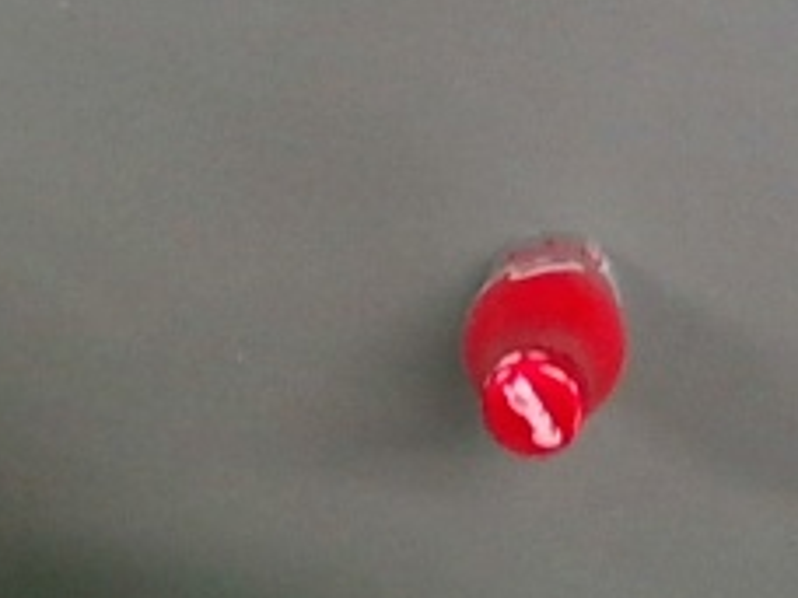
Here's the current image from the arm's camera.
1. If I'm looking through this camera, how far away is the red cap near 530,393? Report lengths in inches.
13.9 in
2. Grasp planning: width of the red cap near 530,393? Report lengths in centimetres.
2.8 cm
